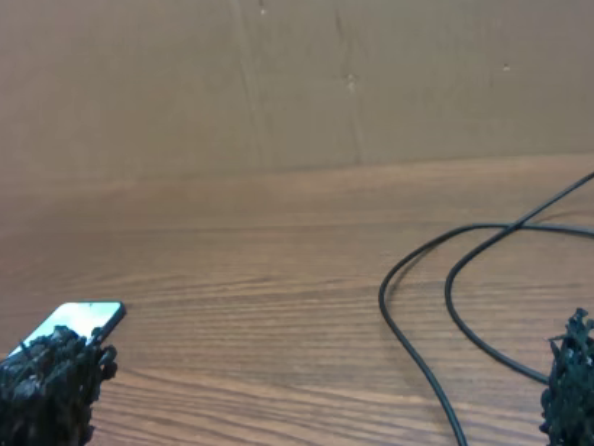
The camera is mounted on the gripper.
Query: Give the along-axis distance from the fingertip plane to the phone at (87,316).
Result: Approx. 10.6 inches.
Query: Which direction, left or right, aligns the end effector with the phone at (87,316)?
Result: Left, as far as I can tell.
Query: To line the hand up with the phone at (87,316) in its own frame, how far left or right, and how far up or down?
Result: You'd move 8.9 inches left and 8.7 inches down.
